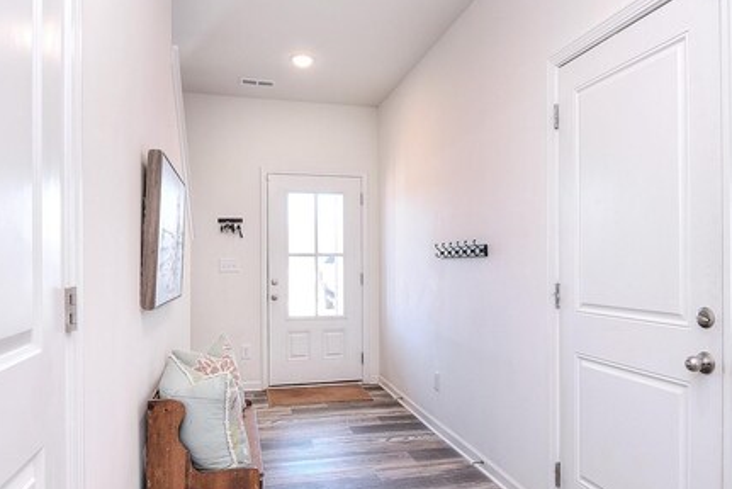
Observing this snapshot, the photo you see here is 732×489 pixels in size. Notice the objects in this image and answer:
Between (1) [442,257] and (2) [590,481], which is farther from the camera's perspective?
(1) [442,257]

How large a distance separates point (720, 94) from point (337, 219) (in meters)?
3.61

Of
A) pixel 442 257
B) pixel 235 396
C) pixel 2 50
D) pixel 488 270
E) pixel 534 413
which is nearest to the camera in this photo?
pixel 2 50

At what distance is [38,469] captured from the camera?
2.91ft

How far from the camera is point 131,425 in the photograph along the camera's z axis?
1.61 m

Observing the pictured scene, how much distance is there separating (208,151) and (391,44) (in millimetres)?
1967

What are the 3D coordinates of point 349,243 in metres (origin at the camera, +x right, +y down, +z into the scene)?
(-0.16, 0.00, 4.82)

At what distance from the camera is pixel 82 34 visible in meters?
1.16

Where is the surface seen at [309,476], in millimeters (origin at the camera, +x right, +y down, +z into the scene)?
(-310, 1288, 2671)

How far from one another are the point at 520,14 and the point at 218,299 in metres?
3.36

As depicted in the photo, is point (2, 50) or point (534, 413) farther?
point (534, 413)

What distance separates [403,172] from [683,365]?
114 inches

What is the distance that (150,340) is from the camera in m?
1.95

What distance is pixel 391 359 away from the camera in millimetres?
4457

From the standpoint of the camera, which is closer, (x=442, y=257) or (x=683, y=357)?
(x=683, y=357)

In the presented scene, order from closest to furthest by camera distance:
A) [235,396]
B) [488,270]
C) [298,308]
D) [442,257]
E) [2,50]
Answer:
1. [2,50]
2. [235,396]
3. [488,270]
4. [442,257]
5. [298,308]

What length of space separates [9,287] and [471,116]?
8.61 feet

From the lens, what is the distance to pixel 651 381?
1.67m

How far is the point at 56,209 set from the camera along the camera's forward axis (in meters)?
0.99

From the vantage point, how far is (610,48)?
1865mm

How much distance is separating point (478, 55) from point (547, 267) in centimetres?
141

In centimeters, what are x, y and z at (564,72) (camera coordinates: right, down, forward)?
(86, -74, 212)

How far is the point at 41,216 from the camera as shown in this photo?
2.99ft
